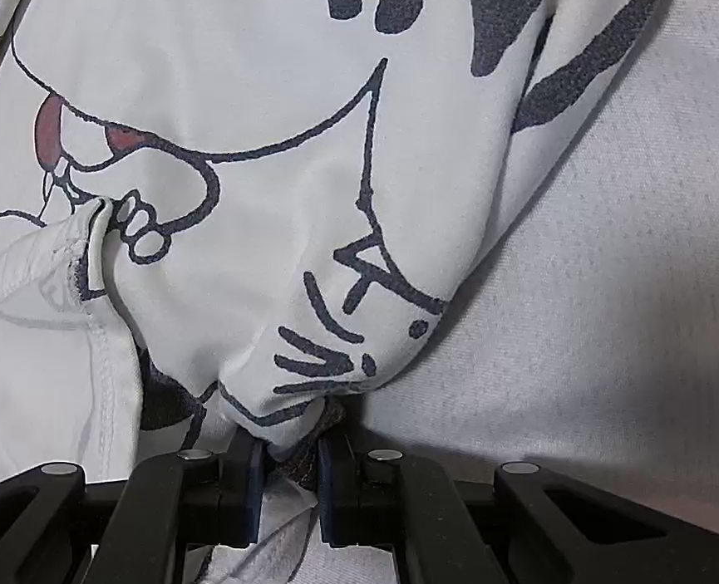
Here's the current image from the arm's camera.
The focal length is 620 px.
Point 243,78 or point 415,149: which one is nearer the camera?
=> point 415,149
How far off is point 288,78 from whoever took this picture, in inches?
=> 5.0 inches
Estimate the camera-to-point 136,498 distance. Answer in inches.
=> 3.3 inches
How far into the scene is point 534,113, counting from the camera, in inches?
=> 4.1 inches
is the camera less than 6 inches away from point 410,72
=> yes
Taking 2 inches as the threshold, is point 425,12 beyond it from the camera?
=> yes
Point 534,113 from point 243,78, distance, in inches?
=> 2.6 inches
